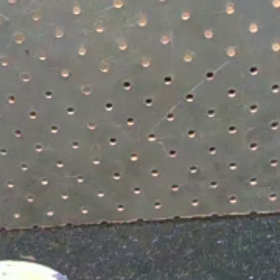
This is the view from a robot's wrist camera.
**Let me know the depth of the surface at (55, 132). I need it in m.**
0.349 m.

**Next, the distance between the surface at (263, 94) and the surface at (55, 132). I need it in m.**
0.134 m.

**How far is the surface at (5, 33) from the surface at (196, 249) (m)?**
0.189 m.

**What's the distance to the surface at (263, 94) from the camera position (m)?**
0.342 m.

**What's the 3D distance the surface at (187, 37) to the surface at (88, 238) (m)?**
0.152 m.

